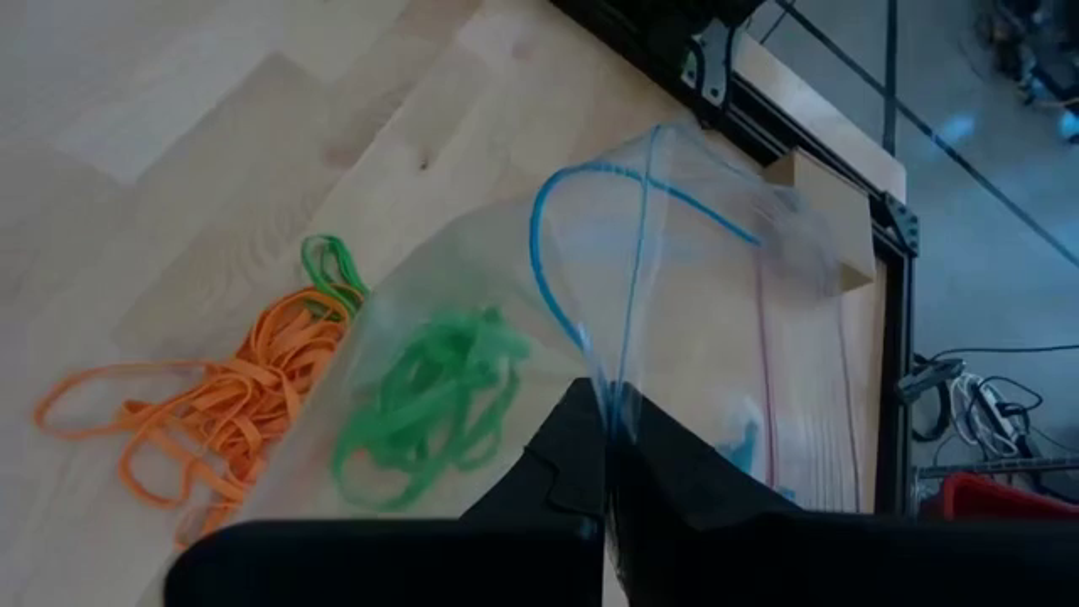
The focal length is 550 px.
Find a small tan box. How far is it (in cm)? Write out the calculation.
Pixel: (833, 196)
Edge pixels: (791, 151), (874, 269)
Span in the image = √((874 - 791)² + (269 - 151)²) = 144 px
True span ≈ 13.8 cm
Distance = focal length · true span / span in the image = 550 · 13.8 / 144 = 52.7 cm
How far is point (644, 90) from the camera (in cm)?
53.7
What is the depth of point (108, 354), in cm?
27.0
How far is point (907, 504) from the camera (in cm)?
47.8
